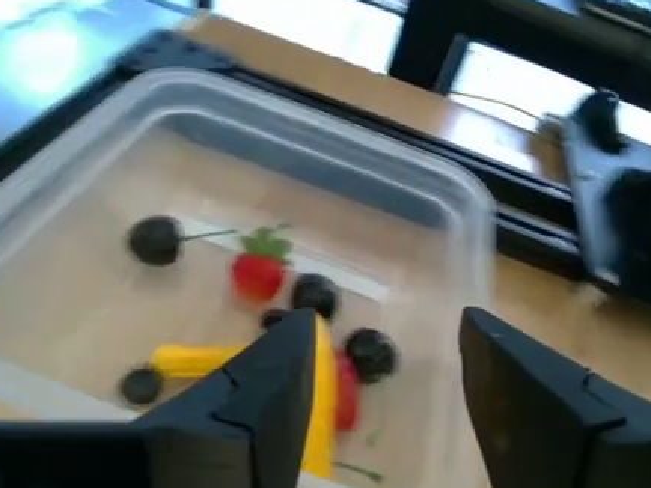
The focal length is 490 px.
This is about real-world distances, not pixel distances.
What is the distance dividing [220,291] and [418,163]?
0.12 metres

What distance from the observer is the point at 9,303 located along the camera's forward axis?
21.5 cm

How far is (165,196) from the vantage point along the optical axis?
0.28 meters

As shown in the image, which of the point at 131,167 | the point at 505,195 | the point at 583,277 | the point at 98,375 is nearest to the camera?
the point at 98,375

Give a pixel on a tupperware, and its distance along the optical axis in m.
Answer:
(58, 258), 0.236 m

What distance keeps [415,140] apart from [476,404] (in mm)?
285

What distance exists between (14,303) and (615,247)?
13.10 inches

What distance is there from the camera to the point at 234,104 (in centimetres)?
25.7

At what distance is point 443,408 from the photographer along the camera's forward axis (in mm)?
230

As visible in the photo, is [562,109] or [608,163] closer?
[608,163]

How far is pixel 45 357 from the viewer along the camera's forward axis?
0.20 m

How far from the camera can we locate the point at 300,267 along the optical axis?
0.857 feet

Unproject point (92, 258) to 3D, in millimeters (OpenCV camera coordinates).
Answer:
(-112, 7, 239)

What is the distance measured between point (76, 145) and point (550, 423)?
19.9 centimetres

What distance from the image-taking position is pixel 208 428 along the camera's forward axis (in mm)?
58

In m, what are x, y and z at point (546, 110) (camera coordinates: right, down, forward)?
(0.208, -0.126, 0.450)

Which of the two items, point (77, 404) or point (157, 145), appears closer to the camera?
point (77, 404)

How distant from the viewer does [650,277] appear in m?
0.29
